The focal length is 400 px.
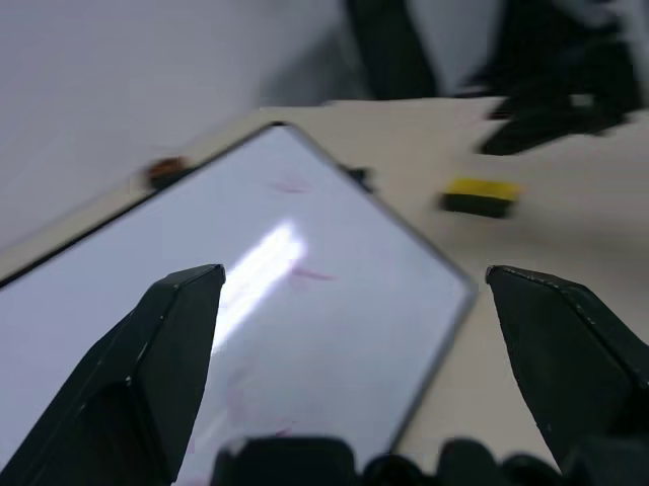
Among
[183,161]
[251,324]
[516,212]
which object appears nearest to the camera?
[251,324]

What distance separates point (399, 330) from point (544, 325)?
0.172 m

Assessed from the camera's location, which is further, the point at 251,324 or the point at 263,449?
the point at 251,324

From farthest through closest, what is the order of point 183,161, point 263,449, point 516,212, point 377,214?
point 183,161 → point 516,212 → point 377,214 → point 263,449

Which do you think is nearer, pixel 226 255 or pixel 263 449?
pixel 263 449

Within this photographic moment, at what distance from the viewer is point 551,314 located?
7.7 cm

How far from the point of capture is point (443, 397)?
0.761 feet

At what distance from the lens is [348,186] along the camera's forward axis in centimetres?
29.2

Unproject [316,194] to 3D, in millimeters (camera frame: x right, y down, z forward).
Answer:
(-5, -34, 277)

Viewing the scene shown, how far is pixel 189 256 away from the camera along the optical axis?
221mm

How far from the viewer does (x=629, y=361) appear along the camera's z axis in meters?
0.061

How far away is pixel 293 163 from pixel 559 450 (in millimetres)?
241

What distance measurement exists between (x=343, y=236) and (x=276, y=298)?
0.218ft

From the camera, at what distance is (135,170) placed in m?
0.731

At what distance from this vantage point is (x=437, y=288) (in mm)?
274

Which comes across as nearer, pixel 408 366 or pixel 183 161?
pixel 408 366

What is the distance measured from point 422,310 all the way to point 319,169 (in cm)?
12.2

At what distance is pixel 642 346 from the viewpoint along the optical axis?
0.209 feet

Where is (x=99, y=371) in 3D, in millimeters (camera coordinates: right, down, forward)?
(-34, 19, 59)

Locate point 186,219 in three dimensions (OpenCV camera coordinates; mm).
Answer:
(-80, -15, 232)

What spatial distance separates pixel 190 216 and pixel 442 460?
0.681 ft

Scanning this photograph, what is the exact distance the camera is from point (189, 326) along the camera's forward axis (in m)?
0.078

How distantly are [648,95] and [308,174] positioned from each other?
0.710 feet
